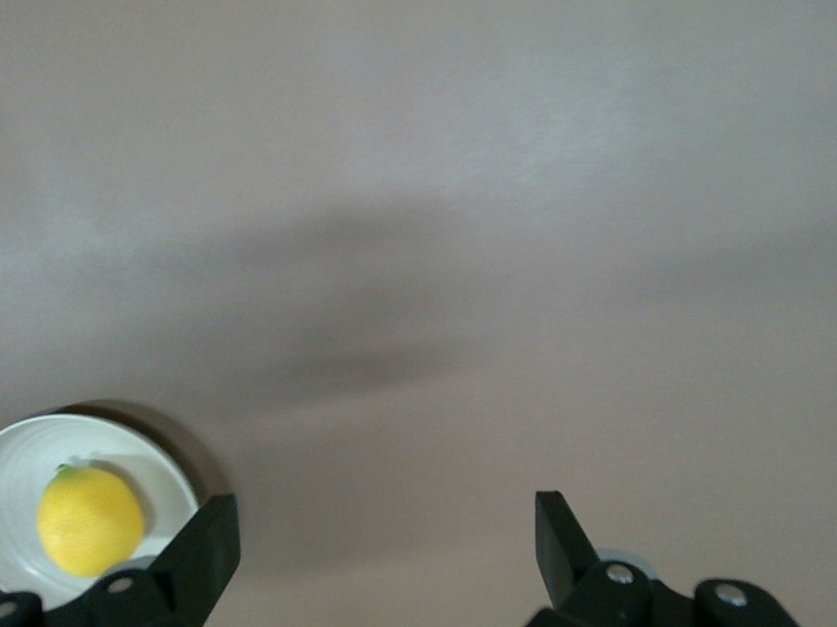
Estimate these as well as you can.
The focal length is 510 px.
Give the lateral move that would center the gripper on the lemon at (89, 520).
The lateral move that lines the hand up with the lemon at (89, 520) is 9.3 inches to the left.
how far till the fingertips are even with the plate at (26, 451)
Counting only the direction the gripper points, the plate at (26, 451) is ahead of the jaw tips by 9.6 inches.
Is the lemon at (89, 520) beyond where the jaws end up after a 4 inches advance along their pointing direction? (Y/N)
Y.
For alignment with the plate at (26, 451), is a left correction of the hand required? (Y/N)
Y.
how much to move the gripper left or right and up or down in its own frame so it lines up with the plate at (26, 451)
The alignment correction needed for the plate at (26, 451) in the end effector's frame is 12.3 inches to the left and 3.2 inches down.
